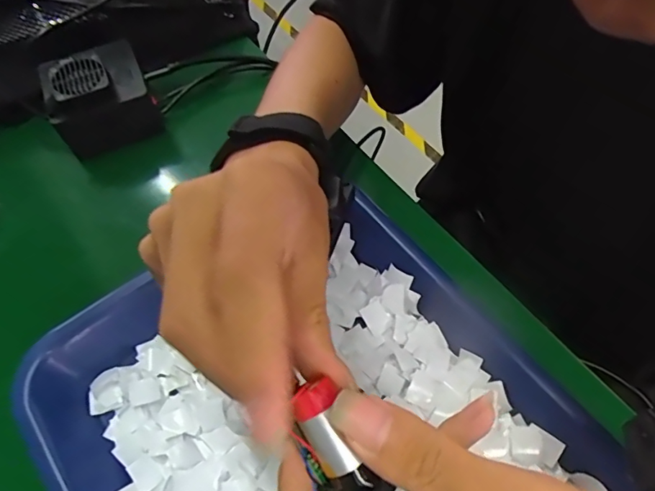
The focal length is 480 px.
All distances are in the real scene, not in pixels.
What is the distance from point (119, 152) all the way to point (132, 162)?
15 millimetres

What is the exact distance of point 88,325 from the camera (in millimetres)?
302

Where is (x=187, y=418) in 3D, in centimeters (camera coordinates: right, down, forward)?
(-8.5, 10.6, 29.2)

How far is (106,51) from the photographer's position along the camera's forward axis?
1.302 ft

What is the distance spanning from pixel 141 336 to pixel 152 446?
7.1cm

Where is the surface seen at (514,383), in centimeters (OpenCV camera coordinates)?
(11.2, 8.2, 28.6)

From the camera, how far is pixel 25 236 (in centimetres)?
39.6

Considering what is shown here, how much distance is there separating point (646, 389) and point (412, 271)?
0.680 ft

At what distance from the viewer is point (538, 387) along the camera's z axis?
11.08 inches

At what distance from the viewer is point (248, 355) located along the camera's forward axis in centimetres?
12.9

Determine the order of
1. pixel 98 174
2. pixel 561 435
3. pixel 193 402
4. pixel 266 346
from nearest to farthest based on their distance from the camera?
pixel 266 346, pixel 561 435, pixel 193 402, pixel 98 174

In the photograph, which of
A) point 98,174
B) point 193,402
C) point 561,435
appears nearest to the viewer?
point 561,435

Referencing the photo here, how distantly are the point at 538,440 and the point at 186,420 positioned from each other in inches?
8.11

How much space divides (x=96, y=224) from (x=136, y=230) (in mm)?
42

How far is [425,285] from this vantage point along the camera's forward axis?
311 mm

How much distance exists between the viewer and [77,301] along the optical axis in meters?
0.472

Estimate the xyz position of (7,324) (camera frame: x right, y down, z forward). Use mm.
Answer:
(-286, 71, 428)

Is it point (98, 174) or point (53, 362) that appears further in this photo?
point (98, 174)

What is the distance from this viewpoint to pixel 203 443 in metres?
0.283

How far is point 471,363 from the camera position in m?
0.293

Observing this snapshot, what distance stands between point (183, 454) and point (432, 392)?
0.495 ft

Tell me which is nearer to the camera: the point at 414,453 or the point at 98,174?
the point at 414,453

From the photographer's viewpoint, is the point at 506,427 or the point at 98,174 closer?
the point at 506,427
